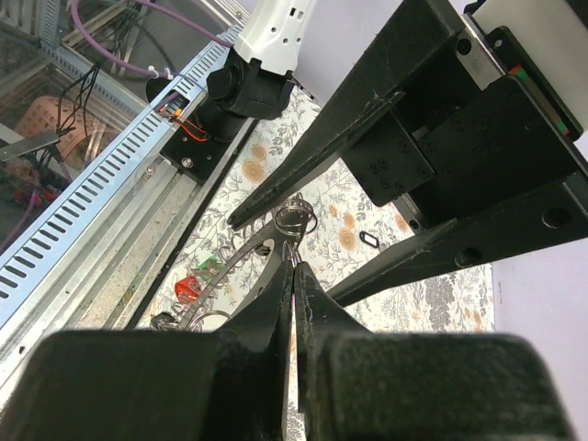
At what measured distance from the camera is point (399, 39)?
12.8 cm

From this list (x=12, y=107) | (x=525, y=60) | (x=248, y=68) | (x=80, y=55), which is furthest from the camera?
(x=80, y=55)

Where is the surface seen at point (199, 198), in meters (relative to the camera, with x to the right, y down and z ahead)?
(-0.129, -0.034, 0.478)

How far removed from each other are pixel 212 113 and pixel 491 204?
414 millimetres

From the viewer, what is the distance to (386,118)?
161 millimetres

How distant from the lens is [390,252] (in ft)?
0.537

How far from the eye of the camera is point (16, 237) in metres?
0.347

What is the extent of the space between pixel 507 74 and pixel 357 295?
0.329 ft

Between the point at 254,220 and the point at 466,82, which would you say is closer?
the point at 466,82

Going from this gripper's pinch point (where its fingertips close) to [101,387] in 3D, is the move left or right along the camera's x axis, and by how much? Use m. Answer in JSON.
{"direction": "left", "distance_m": 0.017}

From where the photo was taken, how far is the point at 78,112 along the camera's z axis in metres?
0.729

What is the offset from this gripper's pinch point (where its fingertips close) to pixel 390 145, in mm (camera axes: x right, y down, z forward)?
(44, -55, 19)

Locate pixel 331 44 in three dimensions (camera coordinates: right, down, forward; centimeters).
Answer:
(6.6, -35.2, 69.8)

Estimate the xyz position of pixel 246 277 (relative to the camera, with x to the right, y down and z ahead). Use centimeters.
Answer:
(-6.7, 6.9, 47.6)

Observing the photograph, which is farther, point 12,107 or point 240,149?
point 12,107

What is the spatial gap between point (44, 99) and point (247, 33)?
2.149ft

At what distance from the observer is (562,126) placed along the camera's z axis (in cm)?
12.5

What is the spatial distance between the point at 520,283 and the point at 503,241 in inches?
34.76

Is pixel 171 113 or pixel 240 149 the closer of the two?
pixel 171 113

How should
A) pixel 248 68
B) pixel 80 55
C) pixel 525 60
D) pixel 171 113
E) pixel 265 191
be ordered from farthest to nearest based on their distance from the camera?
pixel 80 55, pixel 171 113, pixel 248 68, pixel 265 191, pixel 525 60

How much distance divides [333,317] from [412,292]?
0.638 meters

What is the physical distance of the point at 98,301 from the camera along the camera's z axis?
36.1 centimetres

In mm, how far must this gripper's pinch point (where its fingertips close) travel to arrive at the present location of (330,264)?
435

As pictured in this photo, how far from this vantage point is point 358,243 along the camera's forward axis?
640 mm

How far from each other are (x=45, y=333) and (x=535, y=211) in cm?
38.7

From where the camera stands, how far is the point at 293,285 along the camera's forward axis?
0.387 ft

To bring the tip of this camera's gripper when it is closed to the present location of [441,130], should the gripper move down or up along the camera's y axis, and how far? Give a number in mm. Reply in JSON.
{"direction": "up", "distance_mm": 57}
